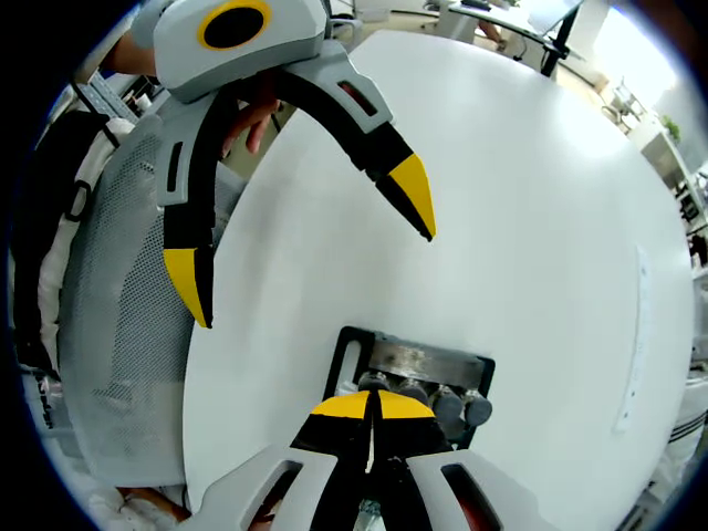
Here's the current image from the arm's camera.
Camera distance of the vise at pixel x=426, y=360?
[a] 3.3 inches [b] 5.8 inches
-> b
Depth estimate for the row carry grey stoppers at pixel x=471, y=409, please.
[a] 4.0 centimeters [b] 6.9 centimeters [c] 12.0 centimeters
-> c
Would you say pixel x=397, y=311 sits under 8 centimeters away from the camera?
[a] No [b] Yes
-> a
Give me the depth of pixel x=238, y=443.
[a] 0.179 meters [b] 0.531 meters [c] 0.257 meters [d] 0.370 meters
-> a
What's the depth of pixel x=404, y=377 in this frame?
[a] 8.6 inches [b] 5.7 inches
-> b
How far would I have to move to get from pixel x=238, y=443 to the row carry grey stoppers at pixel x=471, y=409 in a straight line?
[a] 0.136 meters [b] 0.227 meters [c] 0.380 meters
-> b
